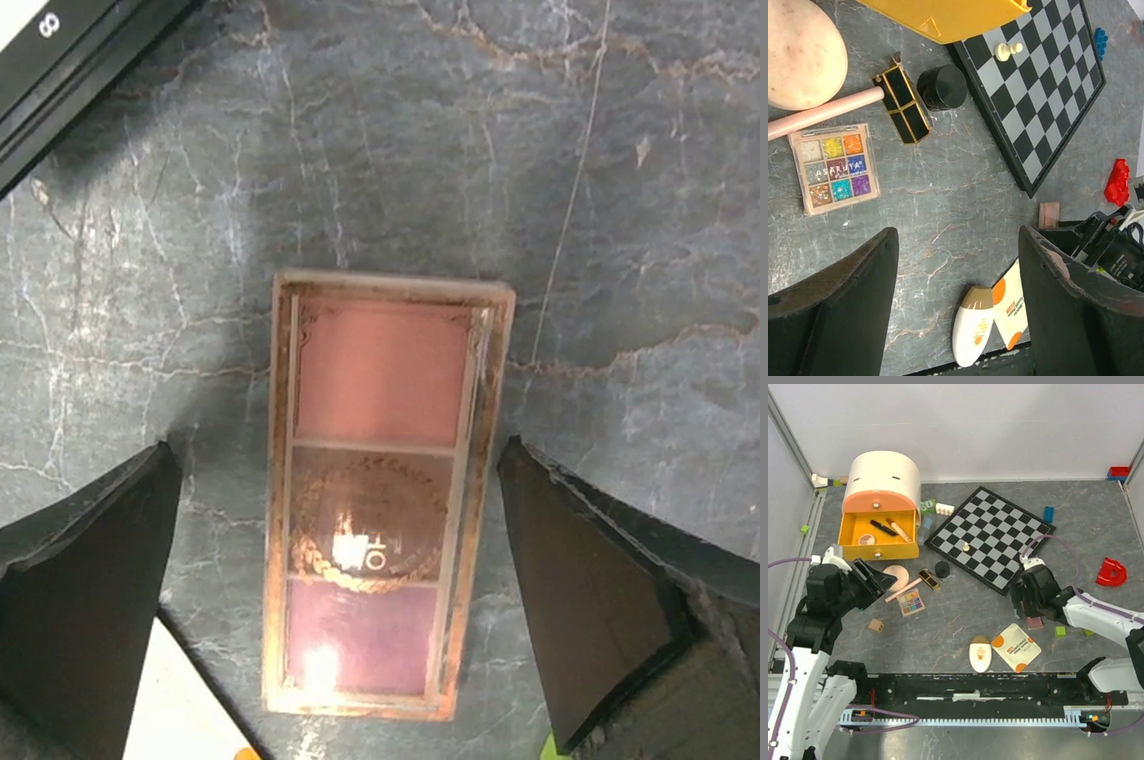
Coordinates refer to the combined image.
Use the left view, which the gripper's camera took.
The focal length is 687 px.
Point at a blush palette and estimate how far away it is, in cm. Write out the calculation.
Pixel: (385, 494)
Edge pixels: (271, 489), (483, 504)
Apparent size = √((483 - 271)² + (504 - 489)²) = 213 px
Real size ≈ 4.8 cm
Depth = focal length × real size / apparent size = 687 × 4.8 / 213 = 15.5 cm
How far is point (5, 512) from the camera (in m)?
0.159
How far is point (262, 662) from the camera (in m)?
0.170
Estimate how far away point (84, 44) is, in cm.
10.8
